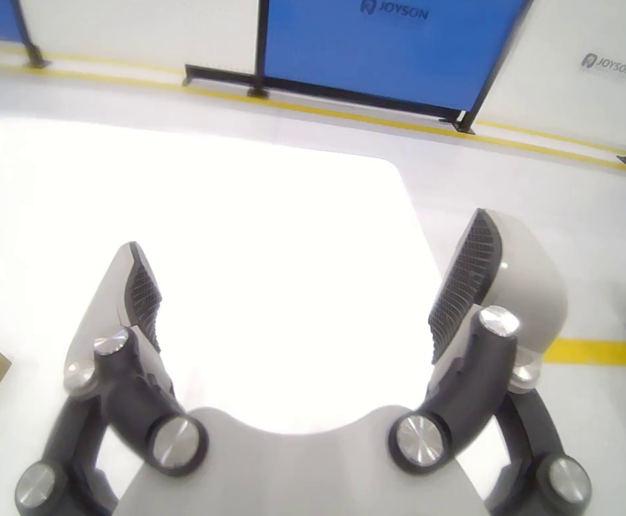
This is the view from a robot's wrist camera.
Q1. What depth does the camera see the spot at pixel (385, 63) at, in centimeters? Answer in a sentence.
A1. From the viewpoint of this photo, the spot at pixel (385, 63) is 187.0 cm away.

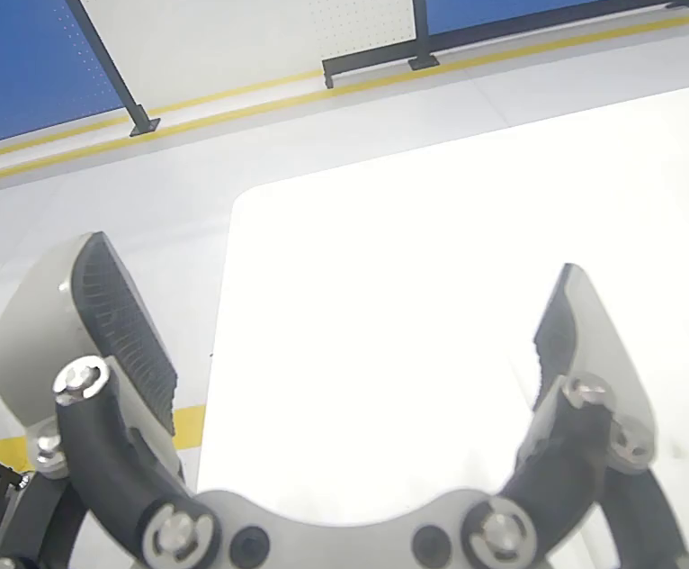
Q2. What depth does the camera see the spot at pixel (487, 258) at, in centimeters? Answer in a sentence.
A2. From the viewpoint of this photo, the spot at pixel (487, 258) is 36.0 cm away.

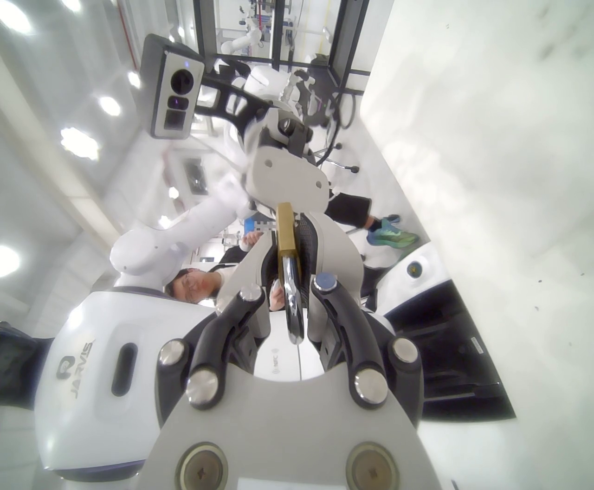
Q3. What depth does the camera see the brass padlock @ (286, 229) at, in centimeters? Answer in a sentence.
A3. From the viewpoint of this photo, the brass padlock @ (286, 229) is 11.4 cm away.

